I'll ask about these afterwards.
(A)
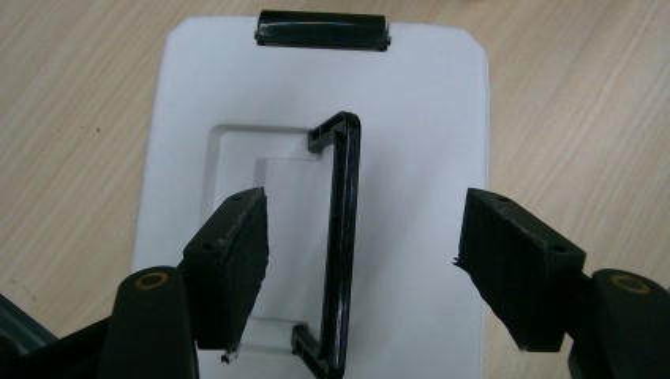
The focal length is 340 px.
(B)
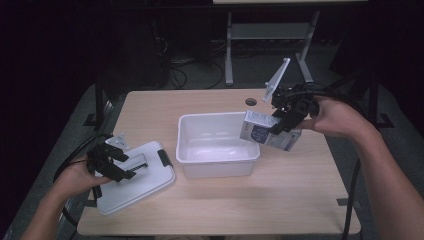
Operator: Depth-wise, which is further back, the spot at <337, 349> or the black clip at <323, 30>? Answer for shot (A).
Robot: The black clip at <323, 30>.
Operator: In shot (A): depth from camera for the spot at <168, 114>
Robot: 17.9cm.
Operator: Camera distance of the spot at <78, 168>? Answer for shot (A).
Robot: 20.5cm.
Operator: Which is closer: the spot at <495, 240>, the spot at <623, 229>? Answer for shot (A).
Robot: The spot at <495, 240>.
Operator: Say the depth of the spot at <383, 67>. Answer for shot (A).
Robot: 17.7cm.
